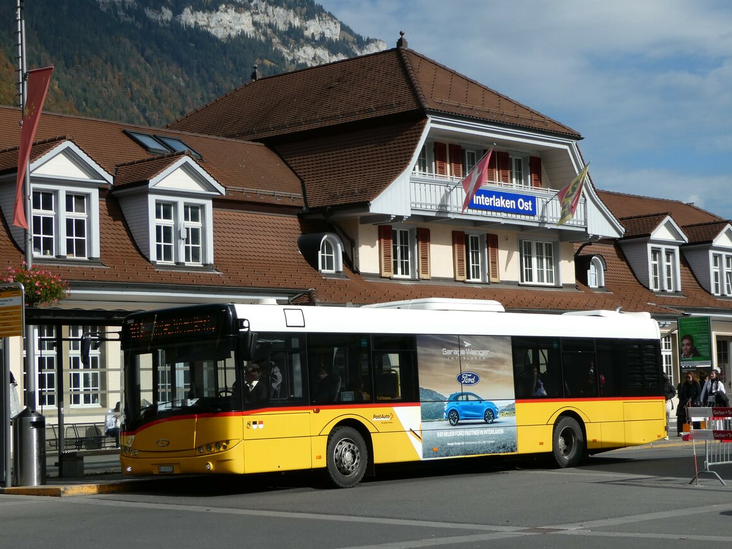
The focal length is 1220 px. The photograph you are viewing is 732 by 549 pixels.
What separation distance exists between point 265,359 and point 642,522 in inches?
253

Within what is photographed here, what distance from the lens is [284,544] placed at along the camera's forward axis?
11.6m

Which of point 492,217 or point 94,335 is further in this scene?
point 492,217

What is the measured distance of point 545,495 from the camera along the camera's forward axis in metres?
16.4

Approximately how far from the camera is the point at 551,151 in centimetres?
3936

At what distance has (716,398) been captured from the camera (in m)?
27.4

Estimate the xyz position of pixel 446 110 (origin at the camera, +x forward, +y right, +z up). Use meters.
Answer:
(35.24, 2.32, 4.72)

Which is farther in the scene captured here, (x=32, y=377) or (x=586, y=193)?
(x=586, y=193)

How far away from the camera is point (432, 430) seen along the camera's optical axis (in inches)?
777

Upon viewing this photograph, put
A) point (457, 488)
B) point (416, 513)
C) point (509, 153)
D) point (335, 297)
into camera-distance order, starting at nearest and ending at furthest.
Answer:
point (416, 513) → point (457, 488) → point (335, 297) → point (509, 153)

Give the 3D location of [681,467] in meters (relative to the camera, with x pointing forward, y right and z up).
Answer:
(21.22, 5.48, -3.36)

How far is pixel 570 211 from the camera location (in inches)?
1494

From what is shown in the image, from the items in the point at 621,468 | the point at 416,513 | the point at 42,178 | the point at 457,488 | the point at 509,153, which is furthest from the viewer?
the point at 509,153

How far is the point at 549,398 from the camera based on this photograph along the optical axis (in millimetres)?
21882

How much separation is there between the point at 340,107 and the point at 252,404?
20945 millimetres

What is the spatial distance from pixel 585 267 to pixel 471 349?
2265 cm

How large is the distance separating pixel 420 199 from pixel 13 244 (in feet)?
40.6

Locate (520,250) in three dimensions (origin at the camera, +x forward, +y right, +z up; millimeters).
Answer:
(39487, 5003, 771)

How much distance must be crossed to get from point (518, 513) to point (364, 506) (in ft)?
7.02

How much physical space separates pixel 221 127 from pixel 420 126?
9370mm

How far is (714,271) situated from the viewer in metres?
48.2

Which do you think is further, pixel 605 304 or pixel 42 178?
pixel 605 304

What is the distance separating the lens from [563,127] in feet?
130
